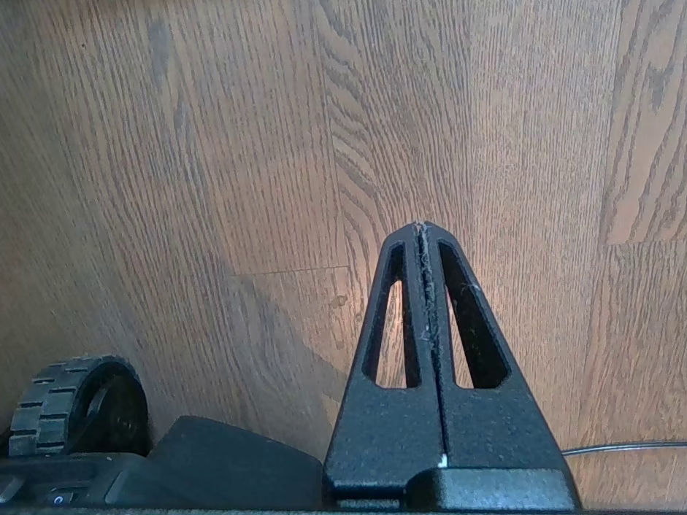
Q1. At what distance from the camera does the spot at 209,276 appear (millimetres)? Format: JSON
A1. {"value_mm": 496}

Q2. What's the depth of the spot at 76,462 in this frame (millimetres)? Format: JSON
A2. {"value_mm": 376}

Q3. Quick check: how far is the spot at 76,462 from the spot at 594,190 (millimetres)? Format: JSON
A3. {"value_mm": 494}

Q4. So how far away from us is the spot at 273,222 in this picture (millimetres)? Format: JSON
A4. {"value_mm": 466}

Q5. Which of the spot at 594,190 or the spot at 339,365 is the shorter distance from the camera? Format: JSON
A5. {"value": "spot at 594,190"}

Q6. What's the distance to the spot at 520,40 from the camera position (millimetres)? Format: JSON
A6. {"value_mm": 379}

